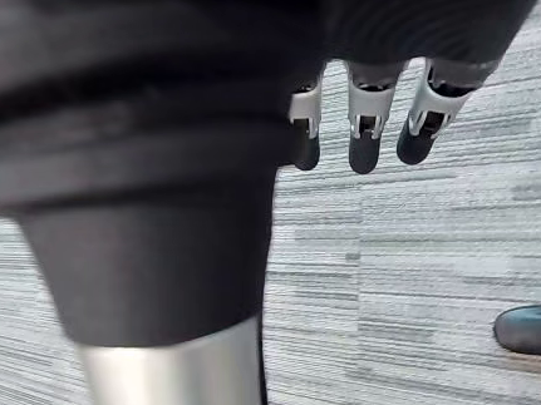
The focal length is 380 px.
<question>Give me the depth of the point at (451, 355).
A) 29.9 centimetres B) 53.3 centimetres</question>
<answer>B</answer>
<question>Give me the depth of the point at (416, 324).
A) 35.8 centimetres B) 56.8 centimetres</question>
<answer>B</answer>
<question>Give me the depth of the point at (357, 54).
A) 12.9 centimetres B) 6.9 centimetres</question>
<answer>B</answer>
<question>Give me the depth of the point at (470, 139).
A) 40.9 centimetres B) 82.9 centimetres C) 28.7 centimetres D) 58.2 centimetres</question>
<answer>D</answer>
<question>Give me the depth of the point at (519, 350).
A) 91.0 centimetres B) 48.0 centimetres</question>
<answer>B</answer>
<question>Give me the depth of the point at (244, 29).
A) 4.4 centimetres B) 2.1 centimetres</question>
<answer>A</answer>
